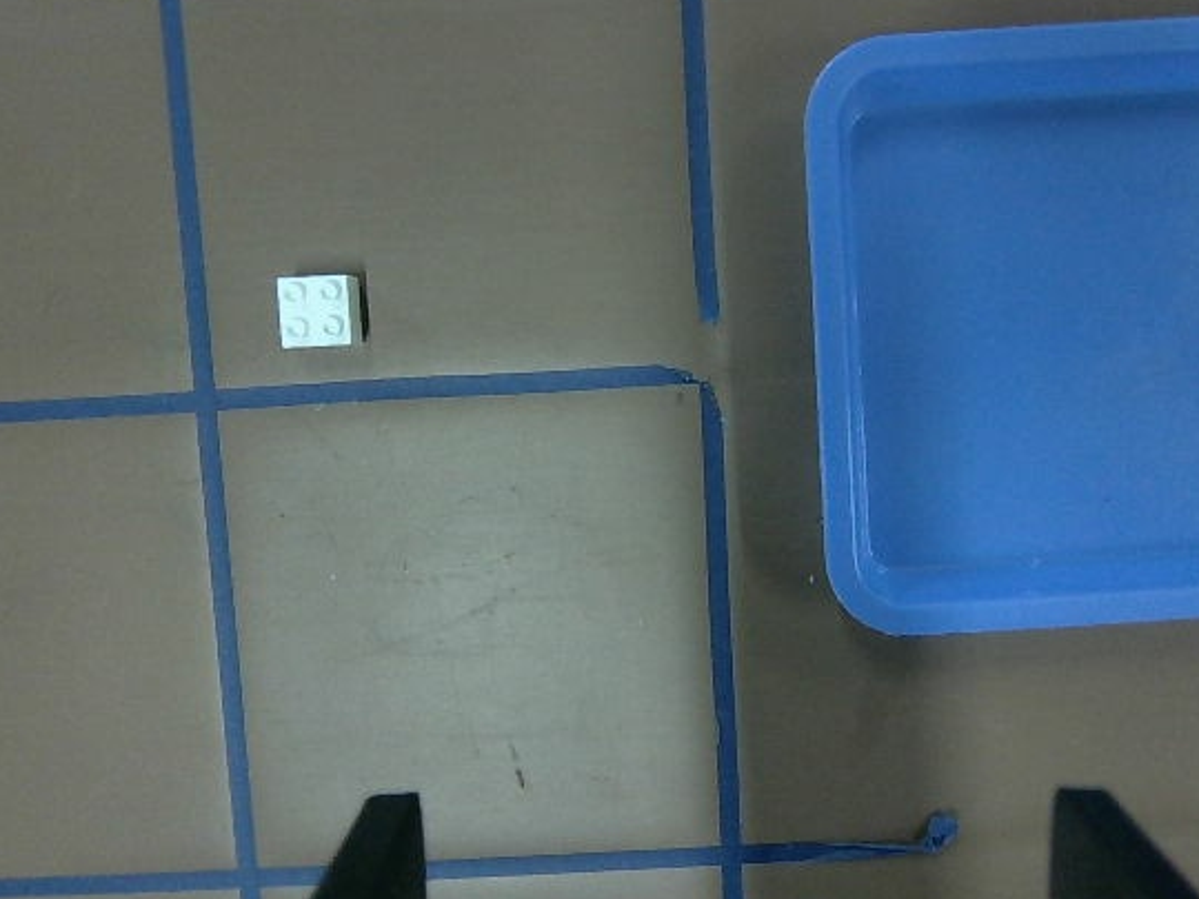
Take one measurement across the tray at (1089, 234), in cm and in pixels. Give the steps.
True span ≈ 26.2 cm
Edge pixels: (1083, 25), (1113, 619)
Span in the image = √((1113 - 1083)² + (619 - 25)²) = 595 px
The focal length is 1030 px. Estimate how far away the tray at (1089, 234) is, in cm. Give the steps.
Depth = focal length · true span / span in the image = 1030 · 26.2 / 595 = 45.4 cm
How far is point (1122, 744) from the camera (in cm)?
50.4
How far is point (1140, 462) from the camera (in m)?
0.491
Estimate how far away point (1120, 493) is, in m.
0.492
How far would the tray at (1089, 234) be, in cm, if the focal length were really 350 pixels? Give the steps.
Depth = focal length · true span / span in the image = 350 · 26.2 / 595 = 15.4 cm
